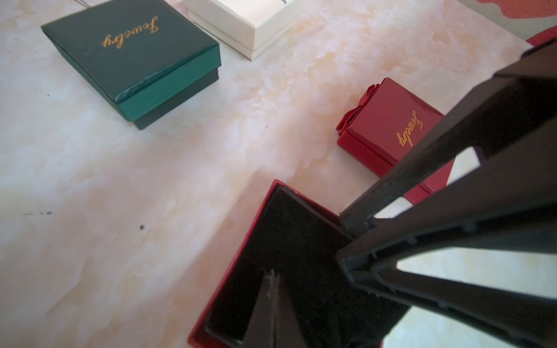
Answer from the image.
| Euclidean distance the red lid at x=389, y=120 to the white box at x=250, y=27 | 142 mm |
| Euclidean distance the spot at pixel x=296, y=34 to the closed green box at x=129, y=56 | 176 mm |
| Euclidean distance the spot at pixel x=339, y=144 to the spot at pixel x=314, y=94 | 57 mm |
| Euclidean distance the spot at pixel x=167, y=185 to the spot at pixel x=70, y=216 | 56 mm |
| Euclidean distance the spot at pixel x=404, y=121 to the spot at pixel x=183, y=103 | 191 mm |
